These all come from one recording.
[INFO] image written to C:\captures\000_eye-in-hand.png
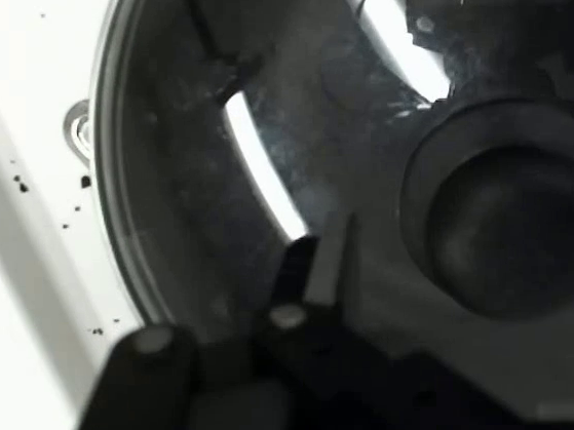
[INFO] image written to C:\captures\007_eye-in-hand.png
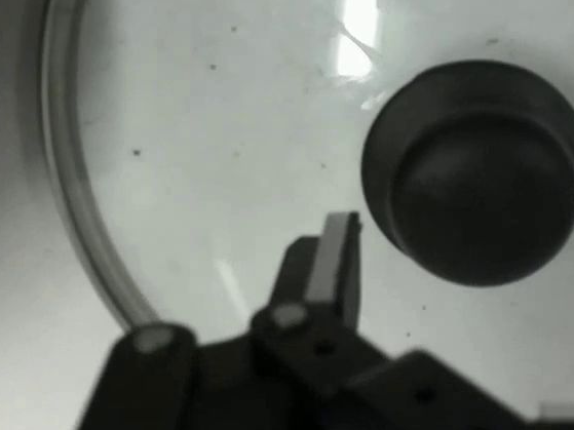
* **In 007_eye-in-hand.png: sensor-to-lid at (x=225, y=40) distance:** 8.9 in.
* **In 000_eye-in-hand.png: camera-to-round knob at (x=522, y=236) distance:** 6.4 in.
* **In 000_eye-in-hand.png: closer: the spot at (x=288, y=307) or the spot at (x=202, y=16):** The spot at (x=288, y=307).
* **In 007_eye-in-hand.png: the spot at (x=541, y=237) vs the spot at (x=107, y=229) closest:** The spot at (x=541, y=237).
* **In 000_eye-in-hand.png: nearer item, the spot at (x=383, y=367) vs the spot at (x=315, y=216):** The spot at (x=383, y=367).
